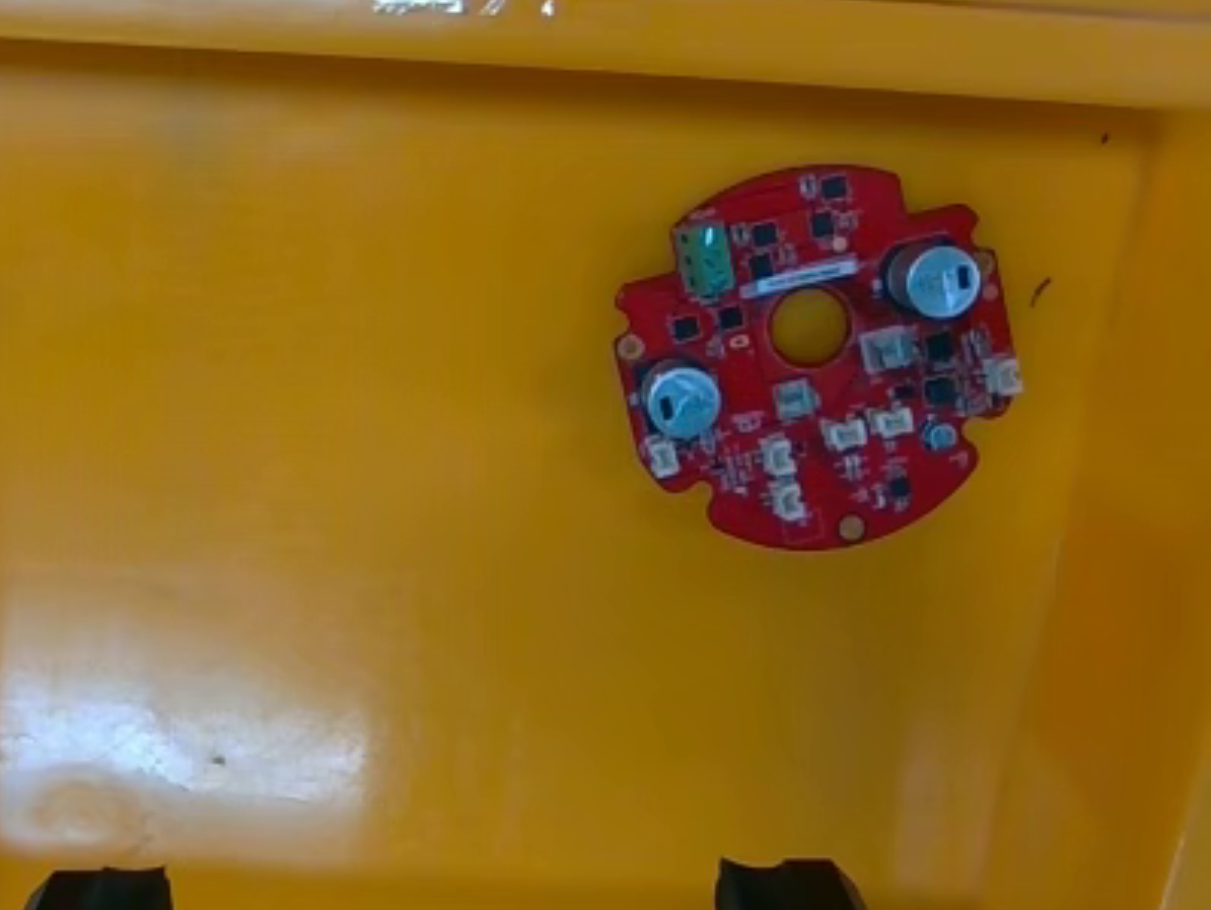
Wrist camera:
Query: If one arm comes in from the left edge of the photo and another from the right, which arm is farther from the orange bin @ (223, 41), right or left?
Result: right
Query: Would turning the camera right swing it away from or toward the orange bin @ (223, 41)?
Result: away from
